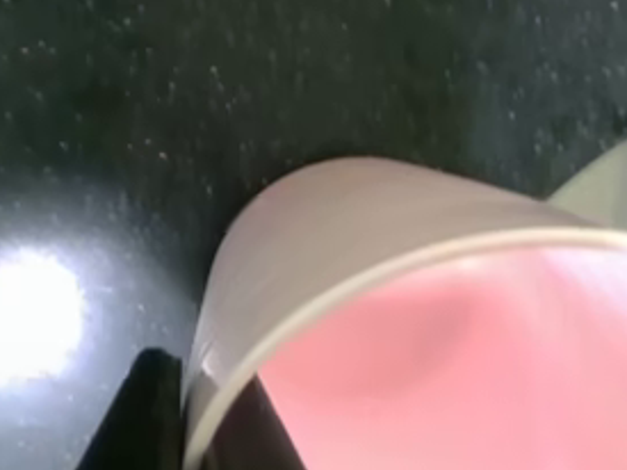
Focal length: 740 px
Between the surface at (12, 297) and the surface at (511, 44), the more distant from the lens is the surface at (511, 44).
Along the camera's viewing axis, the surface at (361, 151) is 0.161 m out.
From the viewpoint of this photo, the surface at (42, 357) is 0.144 m away.
